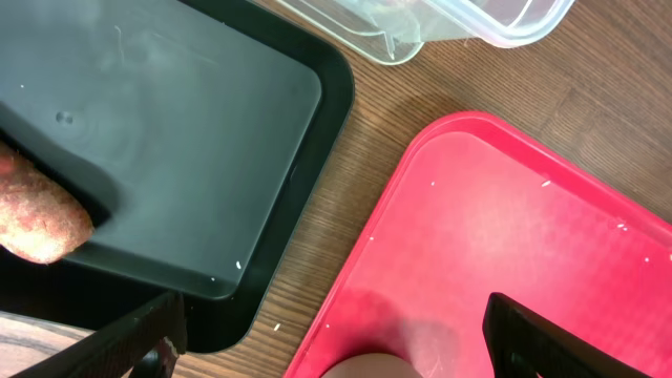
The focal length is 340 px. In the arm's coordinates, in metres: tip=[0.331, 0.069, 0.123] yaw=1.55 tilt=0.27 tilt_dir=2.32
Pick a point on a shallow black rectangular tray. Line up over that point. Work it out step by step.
Shallow black rectangular tray: at (76, 293)
Spot straight below the gripper: (299, 203)
Gap right in the image ≈ -0.127 m
Gap up in the image ≈ -0.051 m
Image right, in the arm's axes = (cos(yaw), sin(yaw)) = (cos(1.55), sin(1.55)) = (0.021, 1.000)
Image up, in the arm's axes = (-sin(yaw), cos(yaw)) = (-1.000, 0.021)
Move = gap right × image right + gap up × image up = -0.127 × (0.021, 1.000) + (-0.051) × (-1.000, 0.021) = (0.048, -0.128) m
New position = tip + move = (0.331, 0.069) + (0.048, -0.128) = (0.379, -0.059) m
Length of the move = √(0.048² + (-0.128)²) = 0.137 m
Lined up to begin with (within 0.02 m)? 0.137 ≥ 0.02, so no
